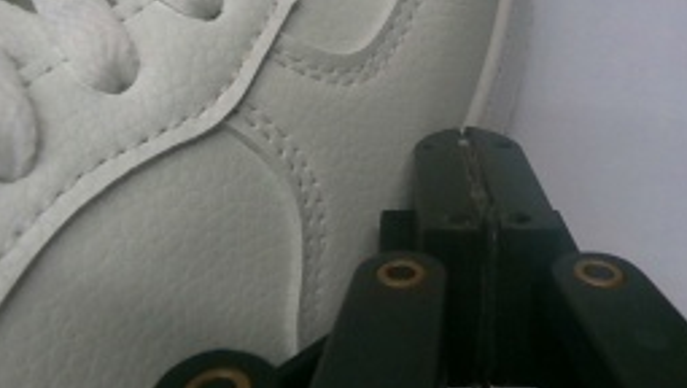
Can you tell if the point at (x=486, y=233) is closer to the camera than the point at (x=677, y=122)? Yes
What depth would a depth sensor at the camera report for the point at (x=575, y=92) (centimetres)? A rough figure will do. 14
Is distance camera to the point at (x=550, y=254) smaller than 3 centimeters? No
